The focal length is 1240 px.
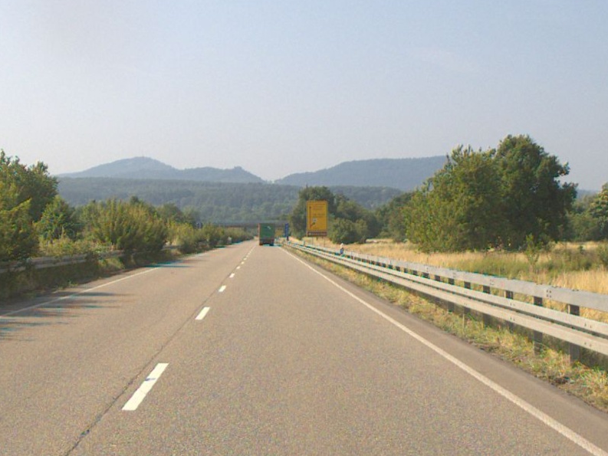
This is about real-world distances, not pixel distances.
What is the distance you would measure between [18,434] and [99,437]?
2.04 feet

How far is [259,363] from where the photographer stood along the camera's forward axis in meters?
15.0

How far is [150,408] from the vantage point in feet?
36.1

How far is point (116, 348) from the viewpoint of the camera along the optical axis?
1648 centimetres

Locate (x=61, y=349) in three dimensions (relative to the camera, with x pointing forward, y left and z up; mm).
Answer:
(16280, 3197, -1527)

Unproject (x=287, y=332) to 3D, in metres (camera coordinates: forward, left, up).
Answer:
(19.58, 0.26, -1.59)

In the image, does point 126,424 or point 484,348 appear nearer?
point 126,424

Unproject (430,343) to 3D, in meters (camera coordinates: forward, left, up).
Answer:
(18.22, -1.86, -1.63)

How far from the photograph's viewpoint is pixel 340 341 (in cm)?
1843

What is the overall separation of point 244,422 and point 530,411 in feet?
8.93

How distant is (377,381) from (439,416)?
102 inches

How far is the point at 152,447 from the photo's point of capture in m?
8.90

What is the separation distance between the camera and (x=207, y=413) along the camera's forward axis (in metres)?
10.7

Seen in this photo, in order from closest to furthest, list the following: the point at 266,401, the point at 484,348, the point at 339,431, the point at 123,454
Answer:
the point at 123,454 < the point at 339,431 < the point at 266,401 < the point at 484,348

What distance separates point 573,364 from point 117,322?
9240mm

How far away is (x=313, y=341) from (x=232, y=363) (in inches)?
141

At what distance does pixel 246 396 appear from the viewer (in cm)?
1192

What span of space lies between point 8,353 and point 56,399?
14.7ft

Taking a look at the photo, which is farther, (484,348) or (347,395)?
(484,348)

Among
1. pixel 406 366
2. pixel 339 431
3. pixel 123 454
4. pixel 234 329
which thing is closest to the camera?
pixel 123 454

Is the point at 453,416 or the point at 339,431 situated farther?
the point at 453,416

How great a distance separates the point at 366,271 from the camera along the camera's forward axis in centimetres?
4437

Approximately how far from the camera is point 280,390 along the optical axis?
12339 mm
